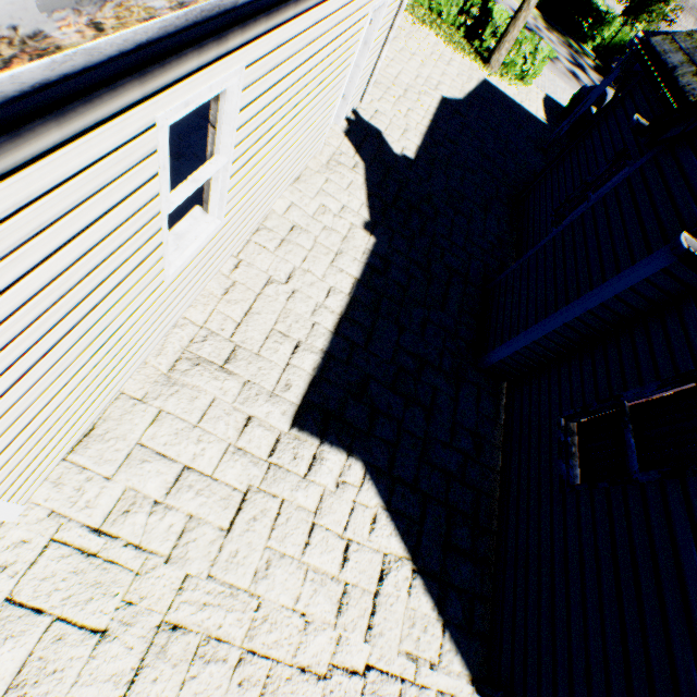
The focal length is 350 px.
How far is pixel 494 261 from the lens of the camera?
752 centimetres

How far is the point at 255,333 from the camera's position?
4484 mm

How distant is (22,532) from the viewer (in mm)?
2848

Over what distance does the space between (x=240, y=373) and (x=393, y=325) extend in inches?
98.7

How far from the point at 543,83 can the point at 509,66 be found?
2.91 meters

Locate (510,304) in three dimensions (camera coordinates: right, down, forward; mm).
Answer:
(2734, -746, 5891)

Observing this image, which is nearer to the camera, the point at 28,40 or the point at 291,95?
the point at 28,40

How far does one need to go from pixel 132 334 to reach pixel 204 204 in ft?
9.09

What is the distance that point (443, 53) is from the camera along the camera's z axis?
40.4 ft

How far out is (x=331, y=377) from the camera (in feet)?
15.2

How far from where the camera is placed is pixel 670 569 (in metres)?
2.82

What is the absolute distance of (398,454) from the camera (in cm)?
452

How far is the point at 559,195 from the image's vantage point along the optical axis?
7496 millimetres

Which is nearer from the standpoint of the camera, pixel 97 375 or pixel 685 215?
pixel 97 375

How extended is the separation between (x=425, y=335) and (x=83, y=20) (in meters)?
5.11

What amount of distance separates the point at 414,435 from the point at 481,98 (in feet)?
41.0

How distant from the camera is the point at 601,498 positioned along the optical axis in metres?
3.58

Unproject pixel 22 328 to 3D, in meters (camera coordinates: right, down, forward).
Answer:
(-1.74, -0.11, 1.86)

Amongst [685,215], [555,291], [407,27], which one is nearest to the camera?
[685,215]

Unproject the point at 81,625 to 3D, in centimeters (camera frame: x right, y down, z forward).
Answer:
(-210, 218, 274)

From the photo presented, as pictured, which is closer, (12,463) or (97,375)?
(12,463)

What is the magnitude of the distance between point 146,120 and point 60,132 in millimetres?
573

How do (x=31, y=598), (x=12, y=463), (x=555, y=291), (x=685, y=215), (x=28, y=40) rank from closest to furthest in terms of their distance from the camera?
(x=28, y=40) < (x=12, y=463) < (x=31, y=598) < (x=685, y=215) < (x=555, y=291)
